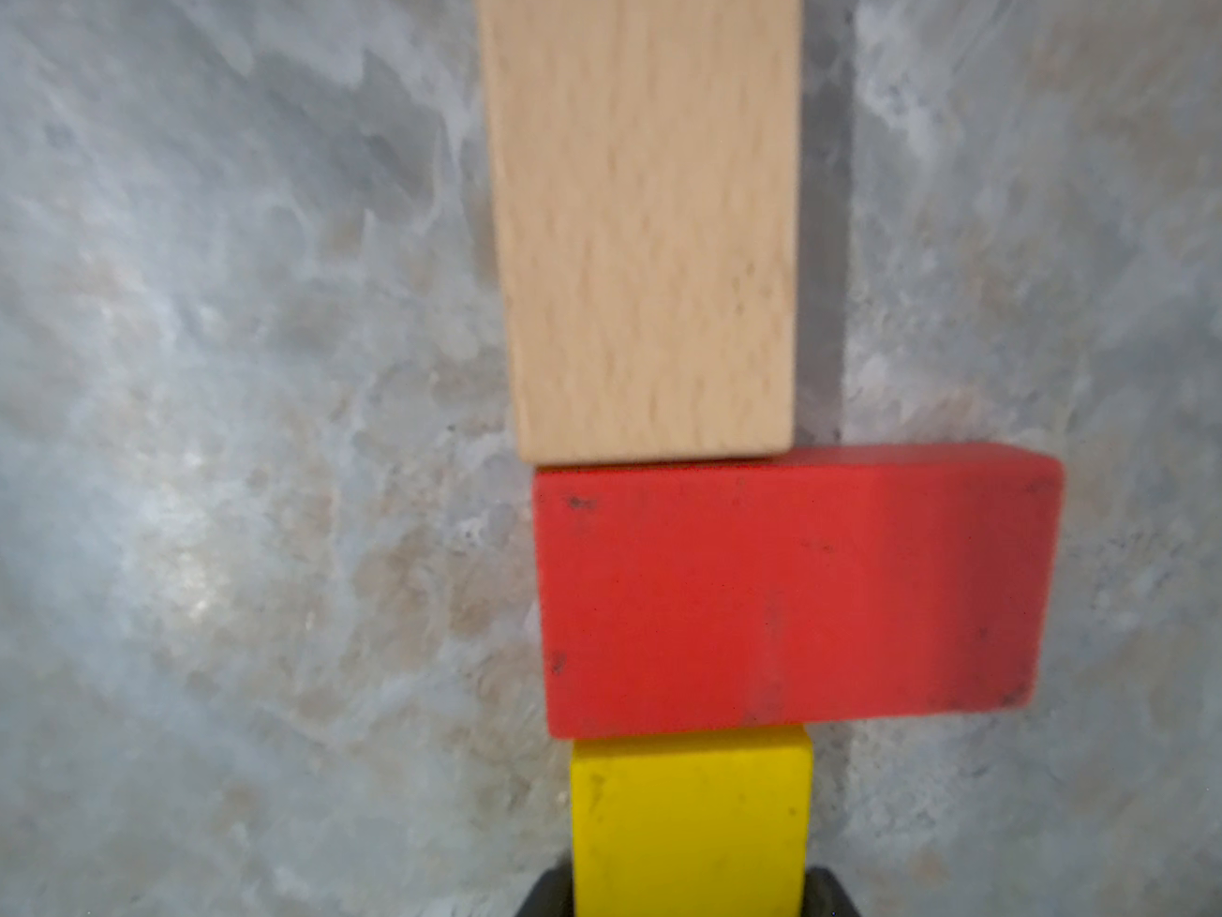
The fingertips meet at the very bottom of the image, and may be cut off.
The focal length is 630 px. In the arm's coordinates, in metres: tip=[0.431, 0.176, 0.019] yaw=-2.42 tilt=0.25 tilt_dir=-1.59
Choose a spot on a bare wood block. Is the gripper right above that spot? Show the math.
Bare wood block: pixel (641, 82)
Where the gripper would land: (696, 903)
Offset right in the picture: about -0.007 m
Offset up in the picture: about 0.098 m
Picture right, in the arm's axes = (cos(yaw), sin(yaw)) = (cos(-2.42), sin(-2.42)) = (-0.751, -0.661)
Picture up, in the arm's axes = (-sin(yaw), cos(yaw)) = (0.661, -0.751)
Move = offset right * picture right + offset up * picture up = -0.007 * (-0.751, -0.661) + 0.098 * (0.661, -0.751) = (0.070, -0.069) m
Goal = tip + move = (0.431, 0.176) + (0.070, -0.069) = (0.501, 0.107) m
Distance to move = sqrt(0.070^2 + (-0.069)^2) = 0.098 m
Lined up (within 0.02 m)? 0.098 >= 0.02, so no
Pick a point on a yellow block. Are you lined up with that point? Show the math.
Yellow block: pixel (691, 808)
Where the gripper would land: (696, 903)
Offset right in the picture: about -0.002 m
Offset up in the picture: about 0.025 m
Picture right, in the arm's axes = (cos(yaw), sin(yaw)) = (cos(-2.42), sin(-2.42)) = (-0.751, -0.661)
Picture up, in the arm's axes = (-sin(yaw), cos(yaw)) = (0.661, -0.751)
Move = offset right * picture right + offset up * picture up = -0.002 * (-0.751, -0.661) + 0.025 * (0.661, -0.751) = (0.018, -0.017) m
Goal = tip + move = (0.431, 0.176) + (0.018, -0.017) = (0.449, 0.159) m
Distance to move = sqrt(0.018^2 + (-0.017)^2) = 0.025 m
Lined up (within 0.02 m)? 0.025 >= 0.02, so no
